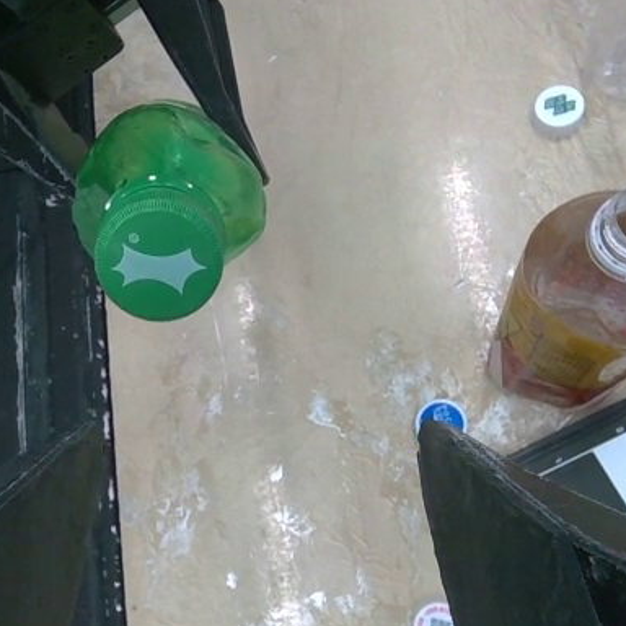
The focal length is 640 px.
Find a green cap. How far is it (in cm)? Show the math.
Location: (158, 246)
Endpoints: (158, 185), (158, 320)
Span in pixels = 320 - 185 = 135 px
True span ≈ 3.0 cm
Distance = focal length × true span / span in pixels = 640 × 3.0 / 135 = 14.2 cm
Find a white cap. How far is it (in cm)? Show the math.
Location: (556, 116)
Endpoints: (559, 85), (559, 137)
Span in pixels = 137 - 85 = 52 px
True span ≈ 3.2 cm
Distance = focal length × true span / span in pixels = 640 × 3.2 / 52 = 39.4 cm
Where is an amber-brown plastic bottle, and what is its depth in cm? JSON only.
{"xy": [607, 279], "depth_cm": 22.0}
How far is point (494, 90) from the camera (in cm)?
41.4
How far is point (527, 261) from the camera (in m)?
0.25
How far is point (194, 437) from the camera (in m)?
0.41
